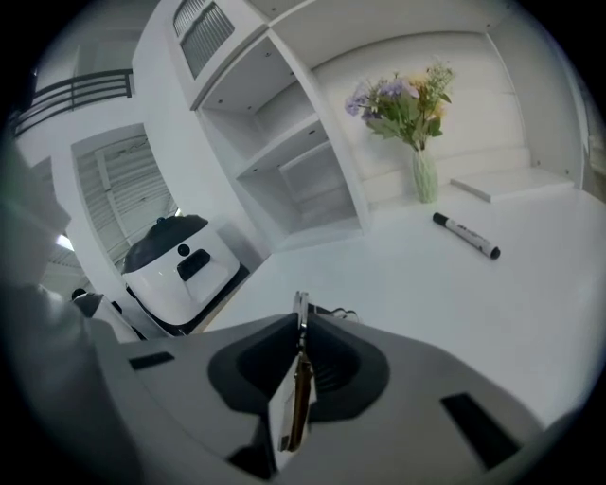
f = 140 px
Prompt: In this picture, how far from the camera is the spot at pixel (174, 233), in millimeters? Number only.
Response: 496

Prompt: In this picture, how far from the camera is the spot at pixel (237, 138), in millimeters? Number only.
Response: 361

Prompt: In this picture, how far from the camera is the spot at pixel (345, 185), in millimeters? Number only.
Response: 477

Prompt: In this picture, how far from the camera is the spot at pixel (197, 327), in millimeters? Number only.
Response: 385

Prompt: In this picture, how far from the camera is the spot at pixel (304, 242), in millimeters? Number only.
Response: 380

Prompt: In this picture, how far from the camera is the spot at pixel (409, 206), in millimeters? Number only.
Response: 318

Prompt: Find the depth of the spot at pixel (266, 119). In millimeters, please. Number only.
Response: 435

